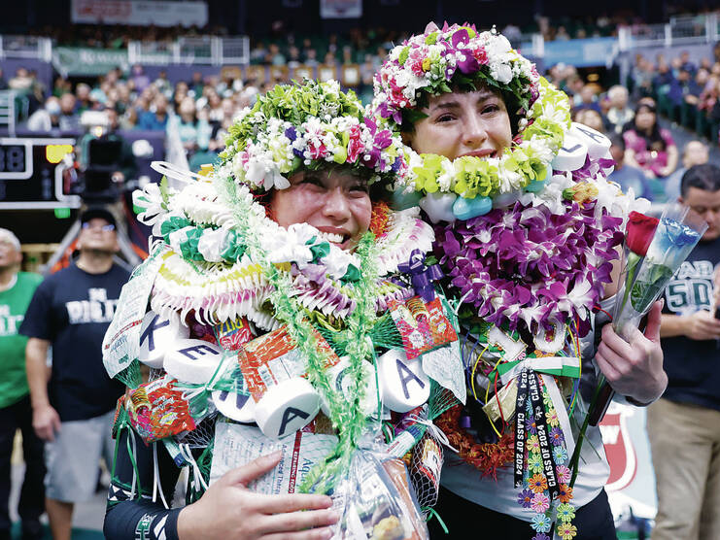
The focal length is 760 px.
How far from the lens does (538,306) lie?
1.76m

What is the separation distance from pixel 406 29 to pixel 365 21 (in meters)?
1.56

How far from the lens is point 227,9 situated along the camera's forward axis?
25165 millimetres

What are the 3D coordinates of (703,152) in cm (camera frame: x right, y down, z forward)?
(292, -99, 643)

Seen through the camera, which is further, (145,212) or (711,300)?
(711,300)

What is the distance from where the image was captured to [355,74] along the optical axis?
743 inches

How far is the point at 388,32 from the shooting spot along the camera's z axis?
2367 centimetres

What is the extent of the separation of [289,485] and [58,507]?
3271 millimetres

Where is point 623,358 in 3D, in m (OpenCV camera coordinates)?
(0.59, 0.20, 1.68)

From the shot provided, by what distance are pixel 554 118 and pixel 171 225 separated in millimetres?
972

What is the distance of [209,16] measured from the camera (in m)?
24.9

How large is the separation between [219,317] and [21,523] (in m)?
3.75

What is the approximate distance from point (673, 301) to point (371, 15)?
23585 millimetres

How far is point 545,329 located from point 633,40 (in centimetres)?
1962

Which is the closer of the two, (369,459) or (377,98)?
(369,459)

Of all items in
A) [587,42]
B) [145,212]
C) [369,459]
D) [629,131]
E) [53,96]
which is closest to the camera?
[369,459]

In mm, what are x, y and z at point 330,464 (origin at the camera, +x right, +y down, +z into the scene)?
(-53, 352, 1368)

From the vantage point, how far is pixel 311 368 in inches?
56.1

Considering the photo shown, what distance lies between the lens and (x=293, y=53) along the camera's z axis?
21.0m

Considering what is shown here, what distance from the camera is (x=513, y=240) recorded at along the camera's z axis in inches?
69.6

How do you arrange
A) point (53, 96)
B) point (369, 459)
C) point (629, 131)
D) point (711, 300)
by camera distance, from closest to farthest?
point (369, 459) < point (711, 300) < point (629, 131) < point (53, 96)

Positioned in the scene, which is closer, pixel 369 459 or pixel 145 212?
pixel 369 459

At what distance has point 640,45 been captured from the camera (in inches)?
752
